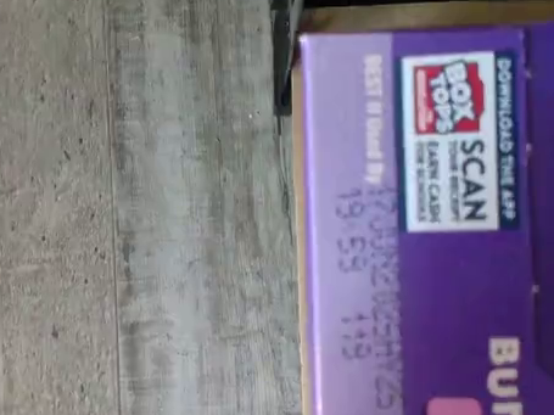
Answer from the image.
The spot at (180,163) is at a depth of 375 mm.
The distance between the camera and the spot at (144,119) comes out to 375 mm.
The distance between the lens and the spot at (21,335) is 366 mm.
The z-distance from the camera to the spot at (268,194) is 376 mm.
